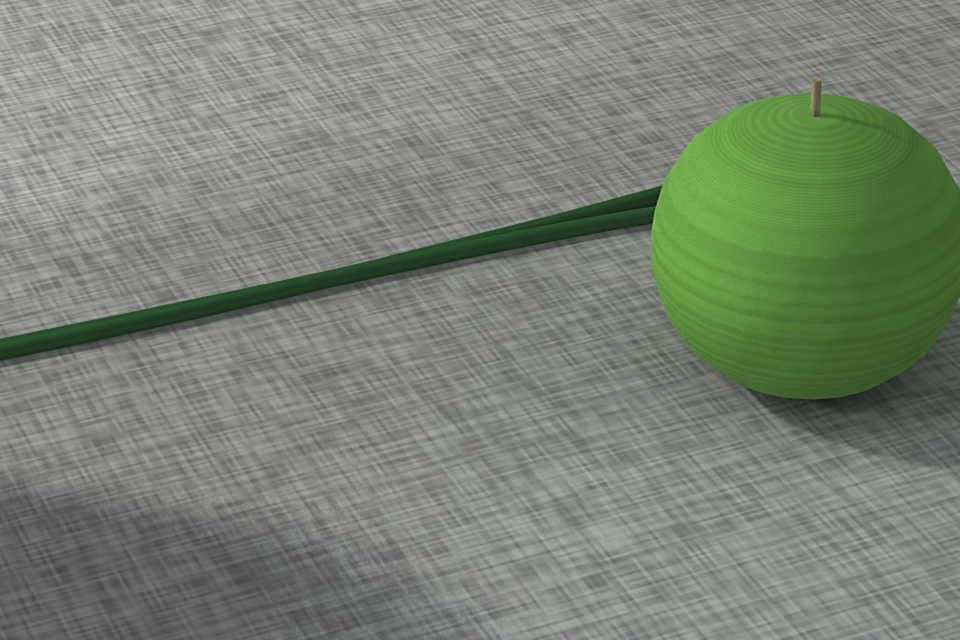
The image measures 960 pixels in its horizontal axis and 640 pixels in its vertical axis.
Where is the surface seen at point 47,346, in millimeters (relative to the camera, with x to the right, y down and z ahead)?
(-118, 7, 829)

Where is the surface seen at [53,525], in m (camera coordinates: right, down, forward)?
(-0.106, 0.051, 0.760)

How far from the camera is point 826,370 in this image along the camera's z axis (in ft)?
2.534

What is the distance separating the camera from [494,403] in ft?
2.643

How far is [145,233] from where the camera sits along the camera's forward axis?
0.888 meters

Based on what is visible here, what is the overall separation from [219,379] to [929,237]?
0.636ft

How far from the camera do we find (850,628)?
0.718m

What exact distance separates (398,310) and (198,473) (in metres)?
0.095

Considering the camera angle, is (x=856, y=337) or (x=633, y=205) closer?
(x=856, y=337)

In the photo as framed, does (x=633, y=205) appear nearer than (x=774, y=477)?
No

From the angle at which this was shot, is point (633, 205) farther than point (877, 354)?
Yes

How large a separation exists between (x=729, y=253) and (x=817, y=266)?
23 millimetres

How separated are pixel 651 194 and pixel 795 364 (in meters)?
0.136

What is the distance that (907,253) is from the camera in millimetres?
763

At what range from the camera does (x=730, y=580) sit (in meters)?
0.735

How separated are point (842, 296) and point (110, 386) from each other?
0.653 feet

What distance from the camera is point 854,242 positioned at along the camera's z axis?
758 millimetres

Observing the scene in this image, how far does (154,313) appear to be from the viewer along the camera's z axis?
839 millimetres

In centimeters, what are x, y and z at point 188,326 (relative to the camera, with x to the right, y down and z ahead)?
(-8.1, 0.2, 84.2)

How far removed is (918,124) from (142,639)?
1.108 feet

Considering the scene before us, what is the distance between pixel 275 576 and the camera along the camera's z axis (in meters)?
0.739
